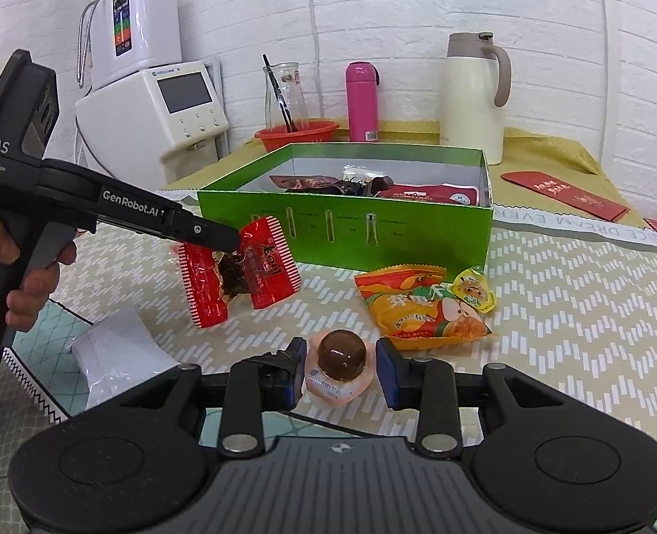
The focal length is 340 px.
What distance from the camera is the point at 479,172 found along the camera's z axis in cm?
39.2

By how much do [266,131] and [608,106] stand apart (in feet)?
2.52

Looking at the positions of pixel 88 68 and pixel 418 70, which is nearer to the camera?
pixel 418 70

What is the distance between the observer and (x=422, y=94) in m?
0.65

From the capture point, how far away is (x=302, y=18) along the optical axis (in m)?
0.65

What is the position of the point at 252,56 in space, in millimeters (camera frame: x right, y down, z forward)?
(-200, -538, 739)

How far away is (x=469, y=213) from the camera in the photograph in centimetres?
22.9

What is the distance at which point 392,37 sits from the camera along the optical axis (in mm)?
605

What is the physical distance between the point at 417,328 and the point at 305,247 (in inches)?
5.60

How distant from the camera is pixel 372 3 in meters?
0.58

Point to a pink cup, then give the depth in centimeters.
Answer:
(336,389), 13.7 centimeters

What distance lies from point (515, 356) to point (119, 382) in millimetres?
254

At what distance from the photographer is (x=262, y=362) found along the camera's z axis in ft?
0.32

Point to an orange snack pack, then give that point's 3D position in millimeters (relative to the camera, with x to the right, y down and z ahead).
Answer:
(423, 311), at (60, 29, 211)

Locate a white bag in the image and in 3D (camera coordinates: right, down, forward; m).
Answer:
[118,361], at (-0.137, 0.062, 0.185)

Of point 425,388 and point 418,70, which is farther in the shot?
point 418,70

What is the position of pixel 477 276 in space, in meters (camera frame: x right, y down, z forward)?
(0.114, 0.008, 0.243)

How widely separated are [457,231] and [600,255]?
190mm

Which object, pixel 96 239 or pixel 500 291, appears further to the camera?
pixel 96 239

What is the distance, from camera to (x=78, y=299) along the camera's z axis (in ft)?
0.97

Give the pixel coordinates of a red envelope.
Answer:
(564,193)

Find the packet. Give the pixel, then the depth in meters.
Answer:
(250, 270), 0.225 meters

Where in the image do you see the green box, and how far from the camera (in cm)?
(341, 238), 28.4 cm
